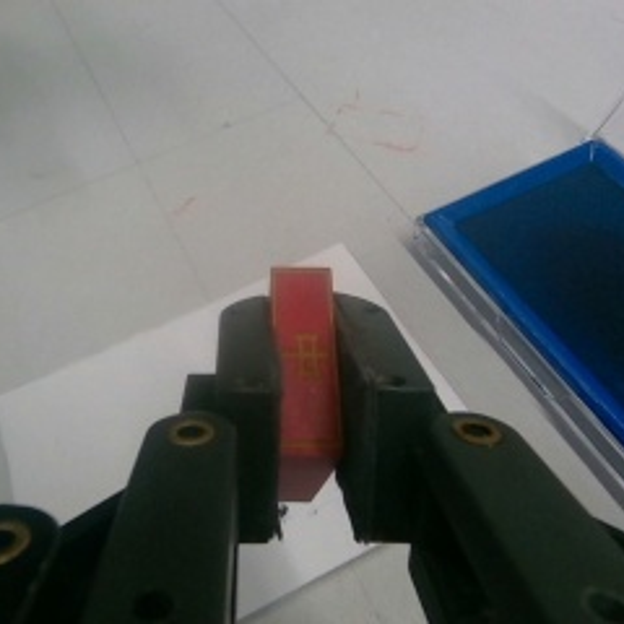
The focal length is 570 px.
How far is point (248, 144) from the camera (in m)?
0.278
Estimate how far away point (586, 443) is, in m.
0.179
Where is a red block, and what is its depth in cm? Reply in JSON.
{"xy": [300, 295], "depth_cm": 10.4}
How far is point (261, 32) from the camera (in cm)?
32.8
